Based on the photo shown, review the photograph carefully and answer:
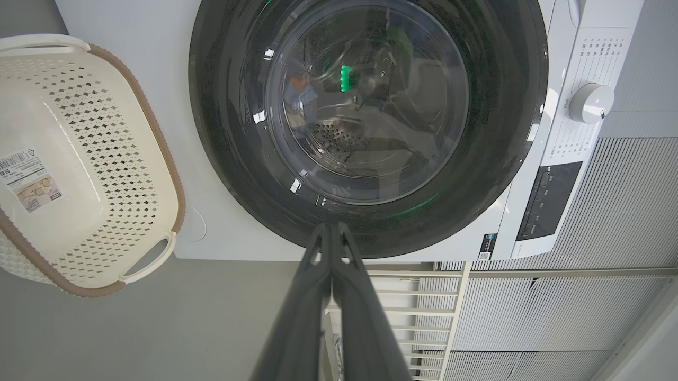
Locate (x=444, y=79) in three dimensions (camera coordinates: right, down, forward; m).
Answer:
(0.150, -0.147, 0.358)

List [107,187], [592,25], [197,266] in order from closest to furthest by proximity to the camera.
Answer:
[592,25], [107,187], [197,266]

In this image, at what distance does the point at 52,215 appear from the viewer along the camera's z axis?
0.356 metres

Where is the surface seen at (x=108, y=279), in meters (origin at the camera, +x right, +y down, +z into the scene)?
(-0.292, 0.121, 0.322)

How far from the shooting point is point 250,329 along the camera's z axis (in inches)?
37.92

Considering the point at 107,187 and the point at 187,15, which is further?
the point at 107,187

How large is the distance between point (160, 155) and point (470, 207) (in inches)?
19.25

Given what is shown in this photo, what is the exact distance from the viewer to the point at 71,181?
38.2 cm

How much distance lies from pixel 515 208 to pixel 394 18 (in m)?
0.348

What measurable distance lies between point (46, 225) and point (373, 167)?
1.592ft

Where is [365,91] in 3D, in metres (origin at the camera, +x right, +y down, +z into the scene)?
(0.044, -0.144, 0.396)

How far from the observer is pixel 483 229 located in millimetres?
443

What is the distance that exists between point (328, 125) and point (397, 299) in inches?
64.46

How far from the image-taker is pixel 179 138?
422 millimetres

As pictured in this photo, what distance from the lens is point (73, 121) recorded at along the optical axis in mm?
376

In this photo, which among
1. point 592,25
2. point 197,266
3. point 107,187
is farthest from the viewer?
point 197,266

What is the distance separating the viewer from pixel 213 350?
0.740m

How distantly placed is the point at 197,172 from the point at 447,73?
428mm

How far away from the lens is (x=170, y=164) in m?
0.421

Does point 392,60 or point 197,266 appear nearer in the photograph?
point 392,60

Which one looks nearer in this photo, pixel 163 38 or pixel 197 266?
pixel 163 38

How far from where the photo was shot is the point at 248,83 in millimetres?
353

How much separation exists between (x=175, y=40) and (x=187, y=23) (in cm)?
3.1
